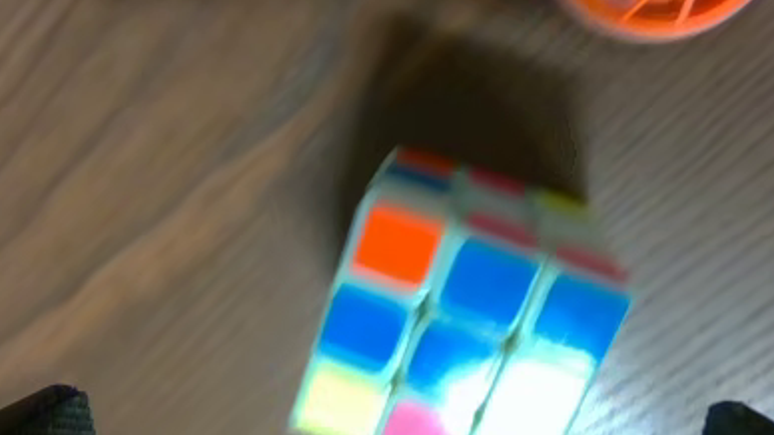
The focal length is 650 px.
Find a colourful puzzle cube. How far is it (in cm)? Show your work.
Location: (479, 298)
Opposite edges: (335, 285), (596, 372)
Span in pixels = √((596 − 335)² + (372 − 285)²) = 275 px
Physical span ≈ 5.4 cm
Distance from the camera = focal length × physical span / span in pixels = 650 × 5.4 / 275 = 12.8 cm
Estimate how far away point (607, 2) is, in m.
0.140
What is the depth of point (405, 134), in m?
0.177
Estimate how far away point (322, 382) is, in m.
0.137
